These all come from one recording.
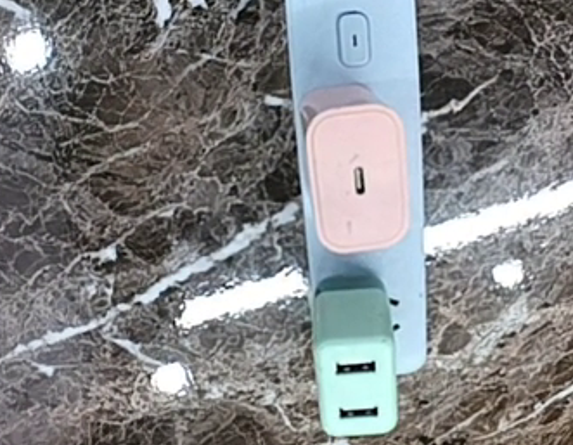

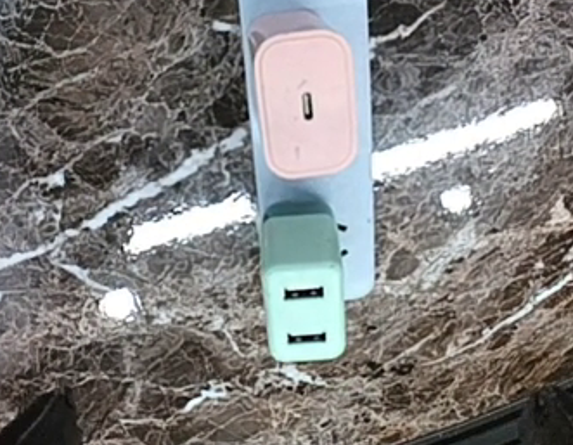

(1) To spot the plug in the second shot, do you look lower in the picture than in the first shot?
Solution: No.
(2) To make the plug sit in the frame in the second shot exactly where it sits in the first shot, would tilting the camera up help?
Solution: Yes.
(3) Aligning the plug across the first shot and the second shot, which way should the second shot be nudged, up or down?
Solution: Down.
